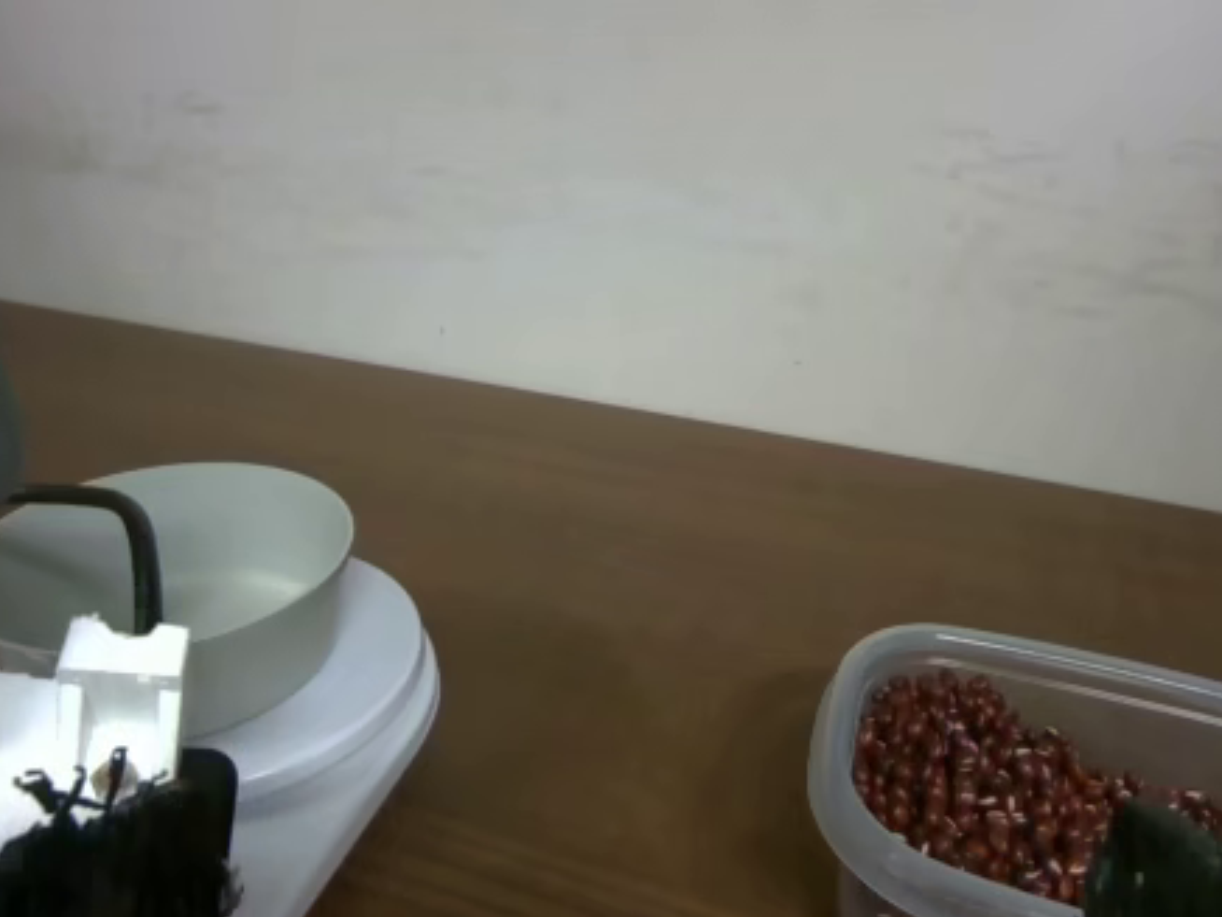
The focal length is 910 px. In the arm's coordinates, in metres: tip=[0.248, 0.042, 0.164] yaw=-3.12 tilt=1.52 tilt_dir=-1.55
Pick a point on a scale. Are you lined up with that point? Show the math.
Scale: pixel (354, 736)
Where the gripper would land if it went straight down: below the picture
Offset right in the picture ≈ -0.097 m
Offset up in the picture ≈ 0.162 m
Picture right, in the arm's axes = (cos(yaw), sin(yaw)) = (cos(-3.12), sin(-3.12)) = (-1.000, -0.022)
Picture up, in the arm's axes = (-sin(yaw), cos(yaw)) = (0.022, -1.000)
Move = offset right × picture right + offset up × picture up = -0.097 × (-1.000, -0.022) + 0.162 × (0.022, -1.000) = (0.101, -0.160) m
Target = tip + move = (0.248, 0.042) + (0.101, -0.160) = (0.349, -0.118) m
Distance to move = √(0.101² + (-0.160)²) = 0.189 m
Lined up (within 0.02 m)? 0.189 ≥ 0.02, so no
